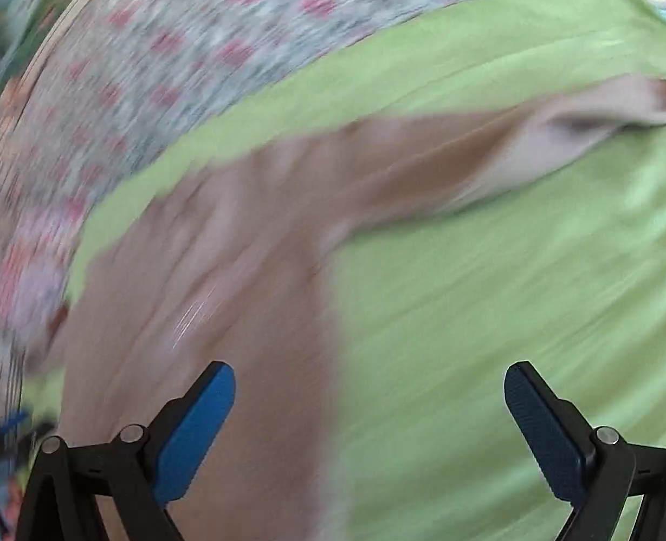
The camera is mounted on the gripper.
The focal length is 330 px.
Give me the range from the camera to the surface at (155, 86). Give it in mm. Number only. 451
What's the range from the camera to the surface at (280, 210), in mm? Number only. 332
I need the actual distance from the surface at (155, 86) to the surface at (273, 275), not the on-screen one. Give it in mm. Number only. 454
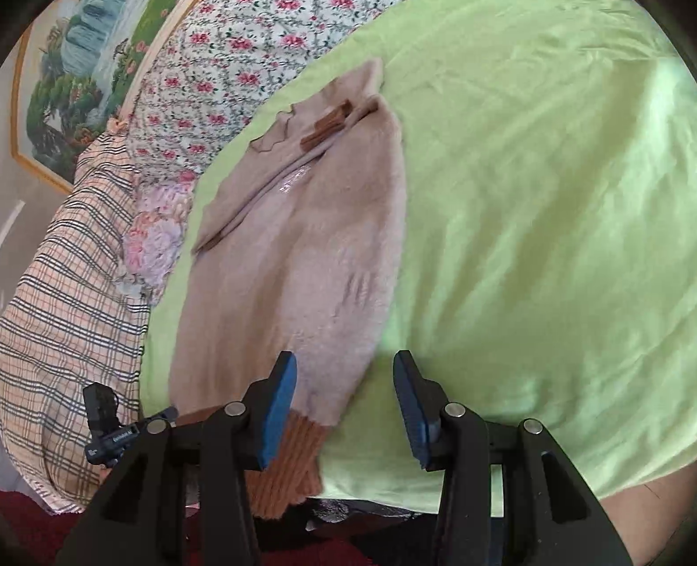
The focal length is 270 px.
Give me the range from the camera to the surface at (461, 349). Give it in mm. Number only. 98
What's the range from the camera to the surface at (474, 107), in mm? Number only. 151
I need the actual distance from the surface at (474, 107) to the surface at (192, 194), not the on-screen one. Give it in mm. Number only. 854
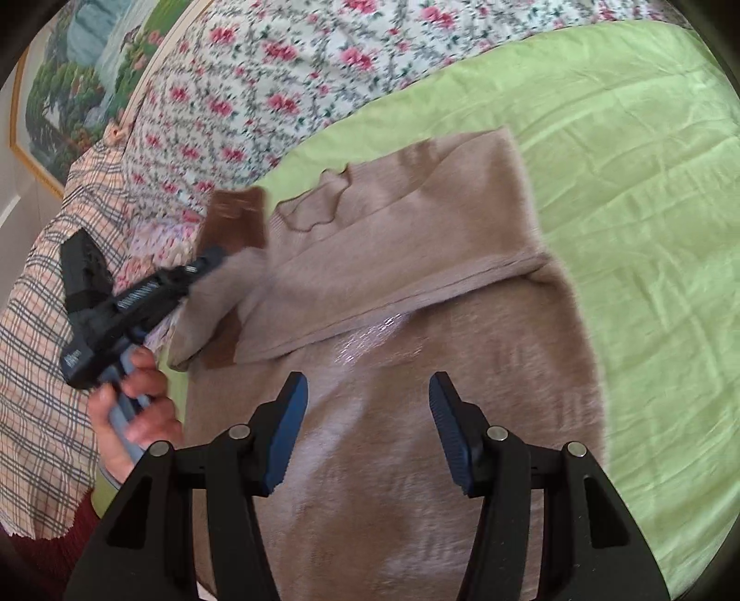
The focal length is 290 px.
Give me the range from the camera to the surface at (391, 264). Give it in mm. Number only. 246
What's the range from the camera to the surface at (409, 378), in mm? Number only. 184
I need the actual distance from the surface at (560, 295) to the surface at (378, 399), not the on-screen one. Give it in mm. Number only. 138
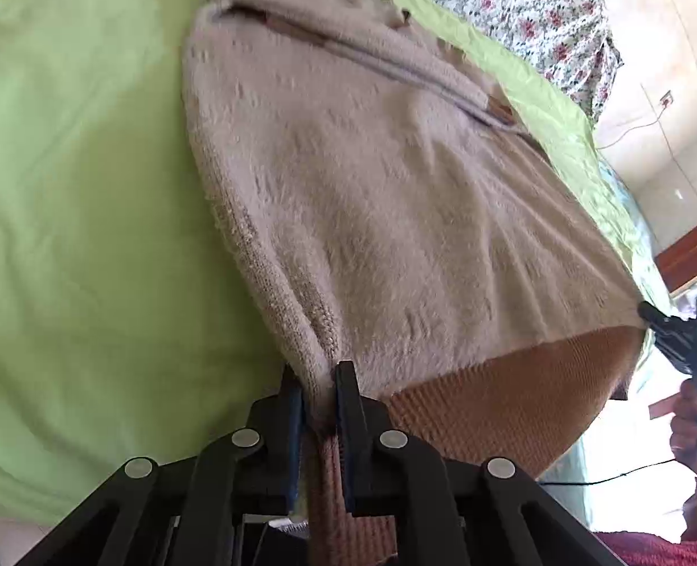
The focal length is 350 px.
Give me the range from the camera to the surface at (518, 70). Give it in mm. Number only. 585
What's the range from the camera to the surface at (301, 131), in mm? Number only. 202
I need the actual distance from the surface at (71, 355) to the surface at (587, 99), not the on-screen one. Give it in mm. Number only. 1178
